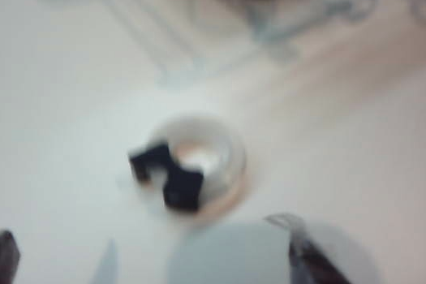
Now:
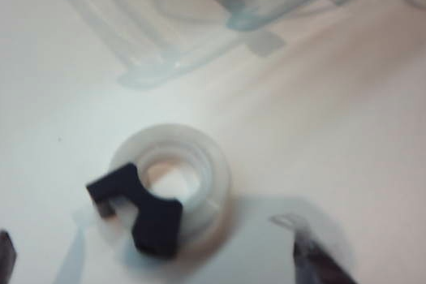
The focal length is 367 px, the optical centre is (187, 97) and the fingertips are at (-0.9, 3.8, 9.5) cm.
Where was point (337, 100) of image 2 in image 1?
[344, 103]
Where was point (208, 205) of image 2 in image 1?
[225, 175]
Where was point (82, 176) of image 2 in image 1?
[123, 149]
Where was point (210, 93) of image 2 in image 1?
[233, 92]
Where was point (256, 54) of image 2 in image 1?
[275, 63]
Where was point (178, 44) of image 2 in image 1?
[208, 53]
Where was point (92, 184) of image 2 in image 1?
[132, 152]
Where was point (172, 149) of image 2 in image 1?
[198, 132]
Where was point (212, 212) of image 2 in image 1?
[228, 180]
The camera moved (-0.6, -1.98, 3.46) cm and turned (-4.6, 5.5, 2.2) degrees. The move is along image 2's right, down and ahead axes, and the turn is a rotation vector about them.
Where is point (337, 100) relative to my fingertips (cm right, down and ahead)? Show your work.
Match in image 1: (344, 103)
Lens distortion: small
Without the rotation = (344, 103) rotated by (4.6, -5.5, -2.2) degrees = (304, 69)
Shift in x = 304 − 337 = -33 px
Pixels from centre = 304 − 187 = 117 px
Depth = (focal length × move right − pixels from centre × move ahead) ÷ shift = (367 × (-0.6) − 117 × 3.46) ÷ (-33) = (-220.2 − 404.82) ÷ (-33) = -625.02 ÷ (-33) = 18.9 cm
Right of the camera = (x − centre x) × depth ÷ focal length = (337 − 187) × 18.9 ÷ 367 = 7.7 cm
Down from the camera = (y − centre y) × depth ÷ focal length = (100 − 97) × 18.9 ÷ 367 = 0.2 cm
From the fingertips = (right, down, depth) − fingertips = (7.7, 0.2, 18.9) − (-0.9, 3.8, 9.5) = (8.6, -3.6, 9.4) cm
If I closed now, would that point be between the fingertips? no
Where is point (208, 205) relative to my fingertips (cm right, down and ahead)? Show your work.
Match in image 1: (225, 175)
Lens distortion: small
Without the rotation = (225, 175) rotated by (4.6, -5.5, -2.2) degrees = (192, 143)
Shift in y = 143 − 205 = -62 px
Pixels from centre = 143 − 97 = 46 px
Depth = (focal length × move down − pixels from centre × move ahead) ÷ shift = (367 × (-1.98) − 46 × 3.46) ÷ (-62) = (-726.66 − 159.16) ÷ (-62) = -885.82 ÷ (-62) = 14.3 cm
Right of the camera = (x − centre x) × depth ÷ focal length = (208 − 187) × 14.3 ÷ 367 = 0.8 cm
Down from the camera = (y − centre y) × depth ÷ focal length = (205 − 97) × 14.3 ÷ 367 = 4.2 cm
From the fingertips = (right, down, depth) − fingertips = (0.8, 4.2, 14.3) − (-0.9, 3.8, 9.5) = (1.7, 0.4, 4.8) cm
If I closed now, would that point be between the fingertips? no
